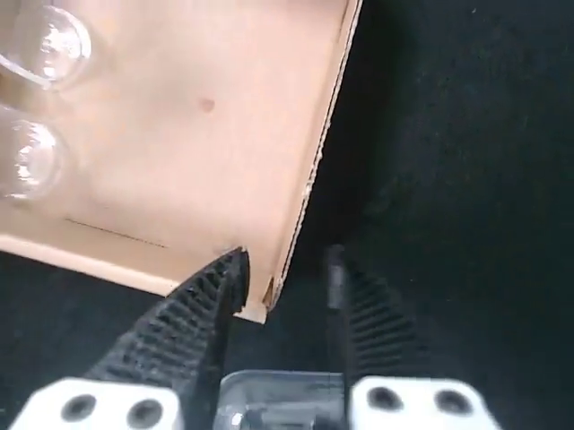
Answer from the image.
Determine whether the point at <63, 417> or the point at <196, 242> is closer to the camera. point at <63, 417>
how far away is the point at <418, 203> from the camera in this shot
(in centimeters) 18.6
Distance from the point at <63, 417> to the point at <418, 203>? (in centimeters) 15.7
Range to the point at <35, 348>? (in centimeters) 19.3
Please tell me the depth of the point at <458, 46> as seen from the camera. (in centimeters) 18.6
